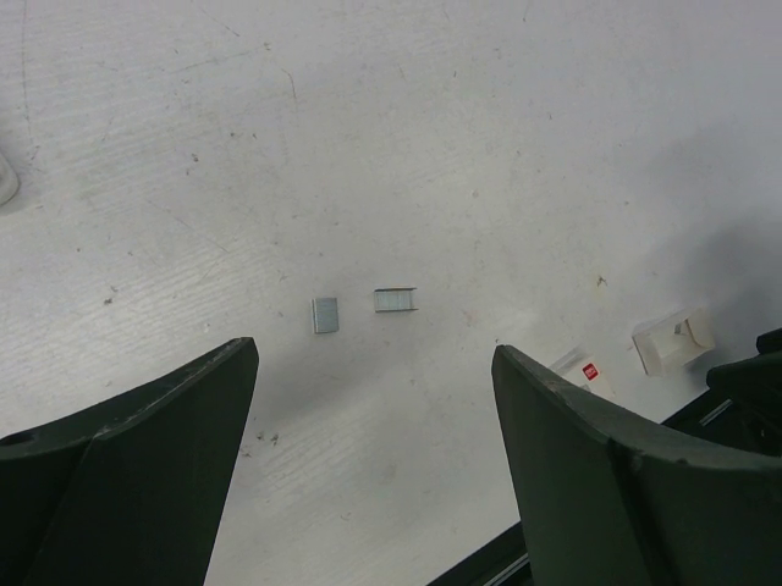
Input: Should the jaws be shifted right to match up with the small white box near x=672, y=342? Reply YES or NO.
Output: YES
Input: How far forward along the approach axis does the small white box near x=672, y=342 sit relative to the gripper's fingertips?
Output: 10.8 centimetres
